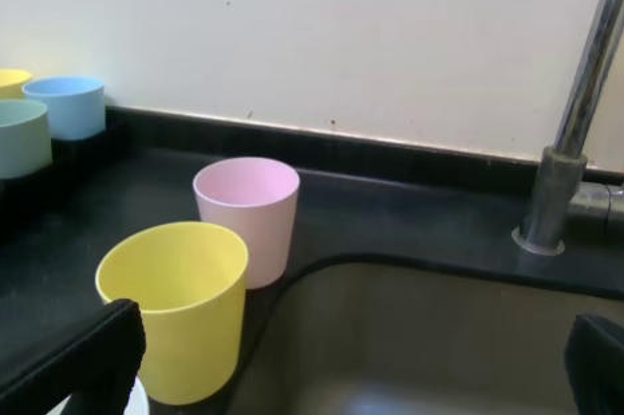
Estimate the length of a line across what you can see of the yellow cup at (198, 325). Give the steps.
True size ≈ 10.0 cm
Endpoints: (152, 227), (225, 381)
Apparent size = √((225 - 152)² + (381 - 227)²) = 170 px
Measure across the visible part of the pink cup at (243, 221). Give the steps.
True size ≈ 6.7 cm
Endpoints: (199, 215), (292, 228)
Apparent size = √((292 - 199)² + (228 - 215)²) = 94 px
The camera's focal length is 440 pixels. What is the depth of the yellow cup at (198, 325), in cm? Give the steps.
Distance = focal length × true size / apparent size = 440 × 10.0 / 170 = 25.9 cm
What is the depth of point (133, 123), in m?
0.53
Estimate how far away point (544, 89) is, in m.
0.45
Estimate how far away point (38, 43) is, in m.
0.51
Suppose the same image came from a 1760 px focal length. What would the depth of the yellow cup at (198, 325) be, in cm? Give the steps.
Distance = focal length × true size / apparent size = 1760 × 10.0 / 170 = 103.5 cm
